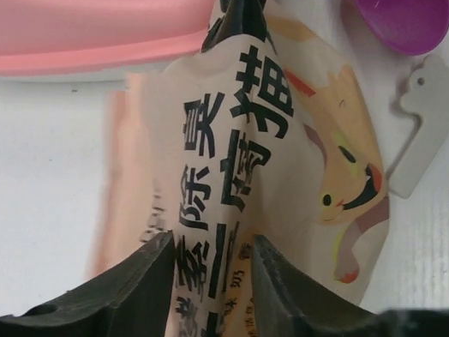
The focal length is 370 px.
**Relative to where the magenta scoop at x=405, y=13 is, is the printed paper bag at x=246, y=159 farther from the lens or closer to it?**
closer

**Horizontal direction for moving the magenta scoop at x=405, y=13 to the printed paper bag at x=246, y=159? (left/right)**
left

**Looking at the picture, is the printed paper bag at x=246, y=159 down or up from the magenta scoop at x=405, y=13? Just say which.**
down

